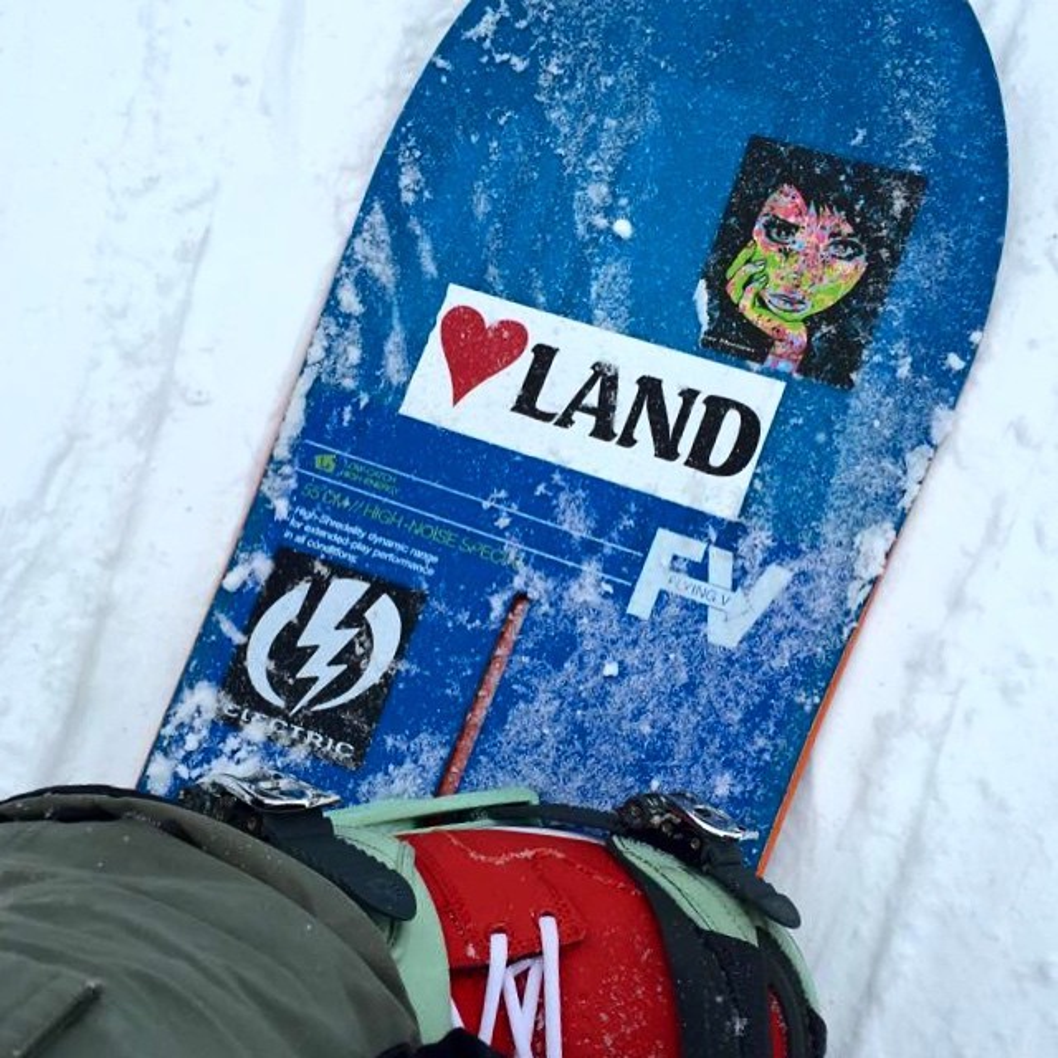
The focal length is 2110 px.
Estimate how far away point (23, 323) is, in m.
0.961
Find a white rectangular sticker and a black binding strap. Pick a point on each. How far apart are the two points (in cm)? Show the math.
White rectangular sticker: pixel (595, 400), depth: about 91.9 cm
Black binding strap: pixel (673, 843), depth: about 85.9 cm
Gap across the image: about 18.7 cm
Depth gap = 91.9 - 85.9 = 6.0 cm
Straight-line distance = sqrt(gap across the image^2 + depth gap^2) = sqrt(18.7^2 + 6.0^2) = 19.6 cm
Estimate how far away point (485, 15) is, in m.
0.936
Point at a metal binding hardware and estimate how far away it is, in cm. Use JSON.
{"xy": [301, 834], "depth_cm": 74.3}
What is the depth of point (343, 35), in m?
0.967
